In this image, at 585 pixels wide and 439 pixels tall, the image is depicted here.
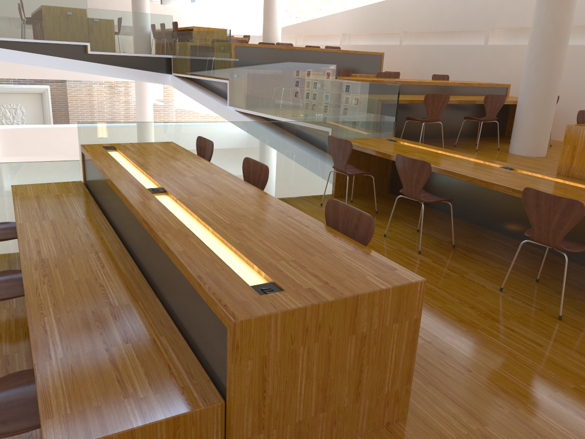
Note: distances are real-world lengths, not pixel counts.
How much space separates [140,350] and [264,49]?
7.56 m

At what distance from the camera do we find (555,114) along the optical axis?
25.3ft

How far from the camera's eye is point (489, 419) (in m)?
2.05

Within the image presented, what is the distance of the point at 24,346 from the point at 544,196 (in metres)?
3.11

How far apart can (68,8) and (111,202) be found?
771 centimetres

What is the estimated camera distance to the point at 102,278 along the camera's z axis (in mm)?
2449

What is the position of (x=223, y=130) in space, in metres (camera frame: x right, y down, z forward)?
(-0.64, -0.82, 4.67)

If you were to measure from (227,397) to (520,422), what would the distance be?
123 cm

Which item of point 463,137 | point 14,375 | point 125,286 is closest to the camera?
point 14,375

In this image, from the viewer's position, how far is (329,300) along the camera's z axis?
5.40ft

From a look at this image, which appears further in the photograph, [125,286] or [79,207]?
[79,207]

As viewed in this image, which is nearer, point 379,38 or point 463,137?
point 463,137

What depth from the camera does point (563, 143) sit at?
384cm

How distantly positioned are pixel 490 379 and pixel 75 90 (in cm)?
1418

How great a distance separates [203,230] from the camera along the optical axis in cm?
231

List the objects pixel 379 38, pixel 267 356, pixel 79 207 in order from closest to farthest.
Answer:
1. pixel 267 356
2. pixel 79 207
3. pixel 379 38

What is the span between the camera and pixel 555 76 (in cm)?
584

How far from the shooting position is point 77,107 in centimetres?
1410

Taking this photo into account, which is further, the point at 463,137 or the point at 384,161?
the point at 463,137

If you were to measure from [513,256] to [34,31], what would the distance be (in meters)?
8.98

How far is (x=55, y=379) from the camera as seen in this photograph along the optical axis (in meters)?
1.68

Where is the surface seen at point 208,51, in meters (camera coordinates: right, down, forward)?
(-1.49, -2.98, 8.98)

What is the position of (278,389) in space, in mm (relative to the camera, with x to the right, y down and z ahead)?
(-45, 552, 1645)
